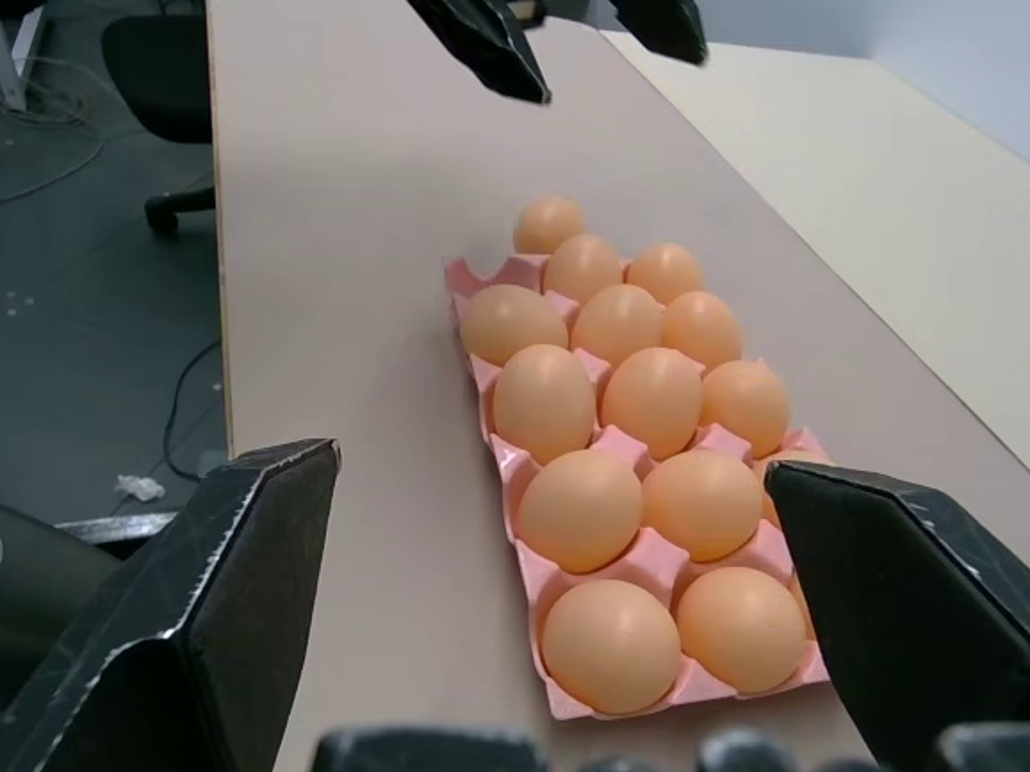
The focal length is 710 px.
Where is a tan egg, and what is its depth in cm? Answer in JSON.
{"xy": [703, 494], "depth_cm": 23.7}
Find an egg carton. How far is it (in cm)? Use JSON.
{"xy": [654, 562], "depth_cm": 22.7}
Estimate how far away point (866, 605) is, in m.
0.078
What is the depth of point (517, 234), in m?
0.380
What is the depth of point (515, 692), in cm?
22.3
